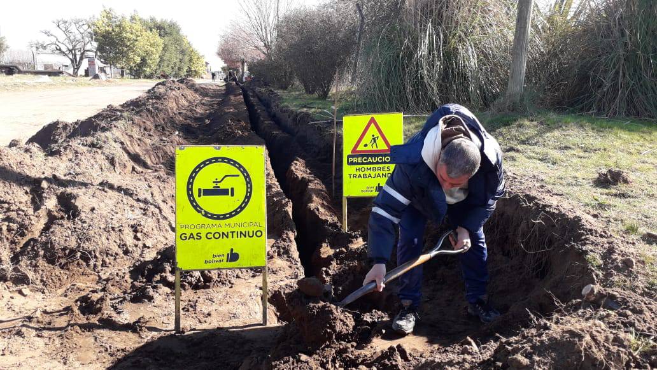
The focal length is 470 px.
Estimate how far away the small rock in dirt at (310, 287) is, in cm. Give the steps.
Edge pixels: (297, 287), (324, 287)
True size ≈ 19.5 cm
Size in pixels = 324 - 297 = 27 px
Depth = focal length × true size / size in pixels = 470 × 19.5 / 27 = 339.4 cm
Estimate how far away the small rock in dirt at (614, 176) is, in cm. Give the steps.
Edge pixels: (594, 181), (630, 181)
True size ≈ 41.4 cm
Size in pixels = 630 - 594 = 36 px
Depth = focal length × true size / size in pixels = 470 × 41.4 / 36 = 540.5 cm
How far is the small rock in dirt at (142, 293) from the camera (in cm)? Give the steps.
Edge pixels: (131, 294), (158, 292)
True size ≈ 26.4 cm
Size in pixels = √((158 - 131)² + (294 - 292)²) = 27 px
Depth = focal length × true size / size in pixels = 470 × 26.4 / 27 = 459.6 cm
